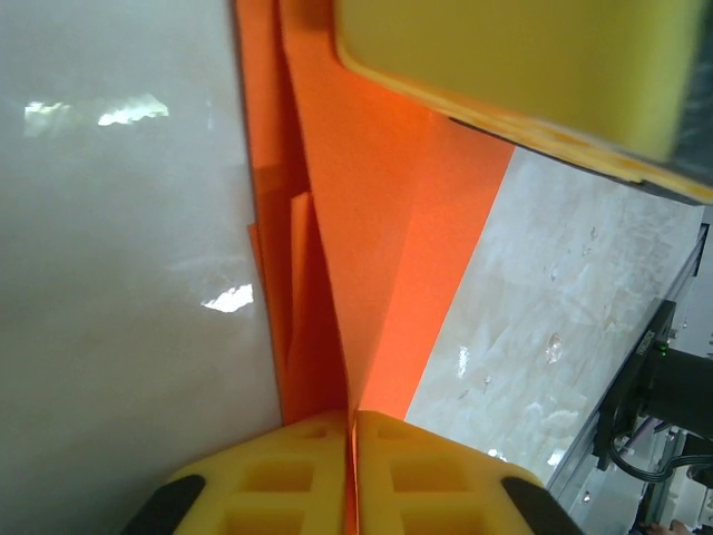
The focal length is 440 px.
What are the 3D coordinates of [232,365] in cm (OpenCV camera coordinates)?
(-1.9, 1.5, 7.2)

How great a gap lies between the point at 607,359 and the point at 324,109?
303 mm

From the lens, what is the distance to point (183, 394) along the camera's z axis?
0.219 feet

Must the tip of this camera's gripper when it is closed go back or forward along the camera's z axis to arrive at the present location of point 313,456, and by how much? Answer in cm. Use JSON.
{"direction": "back", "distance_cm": 2.3}

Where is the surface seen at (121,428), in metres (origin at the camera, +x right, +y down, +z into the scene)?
(-0.032, 0.022, 0.061)

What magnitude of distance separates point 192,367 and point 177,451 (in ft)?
0.047

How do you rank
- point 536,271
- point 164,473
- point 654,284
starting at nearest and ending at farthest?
point 164,473
point 536,271
point 654,284

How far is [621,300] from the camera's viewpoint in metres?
0.283

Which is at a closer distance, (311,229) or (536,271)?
(311,229)

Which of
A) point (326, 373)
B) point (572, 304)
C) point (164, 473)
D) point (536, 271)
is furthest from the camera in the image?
point (572, 304)

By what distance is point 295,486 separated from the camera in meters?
0.071

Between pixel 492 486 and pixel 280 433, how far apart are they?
3.7cm

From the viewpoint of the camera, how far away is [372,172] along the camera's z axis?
0.262ft

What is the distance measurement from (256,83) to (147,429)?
5.3 centimetres

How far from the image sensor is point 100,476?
2.38 inches

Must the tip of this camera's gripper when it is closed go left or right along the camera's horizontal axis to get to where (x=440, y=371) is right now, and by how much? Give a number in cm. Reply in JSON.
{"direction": "right", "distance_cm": 2.5}

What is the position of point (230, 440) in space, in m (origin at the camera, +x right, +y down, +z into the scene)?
(-0.021, 0.029, 0.076)

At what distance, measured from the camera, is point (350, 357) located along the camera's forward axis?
3.48 inches

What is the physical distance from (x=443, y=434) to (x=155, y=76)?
0.124m

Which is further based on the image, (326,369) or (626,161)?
(326,369)

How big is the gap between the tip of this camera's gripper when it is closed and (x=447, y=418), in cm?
5.2

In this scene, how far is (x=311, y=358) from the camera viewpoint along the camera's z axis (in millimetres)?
84

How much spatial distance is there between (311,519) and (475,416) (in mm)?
109

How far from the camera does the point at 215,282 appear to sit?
0.066m

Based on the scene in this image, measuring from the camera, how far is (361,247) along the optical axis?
0.274ft

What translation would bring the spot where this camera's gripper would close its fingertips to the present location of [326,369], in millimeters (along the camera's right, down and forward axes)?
(-5, -15, -6)
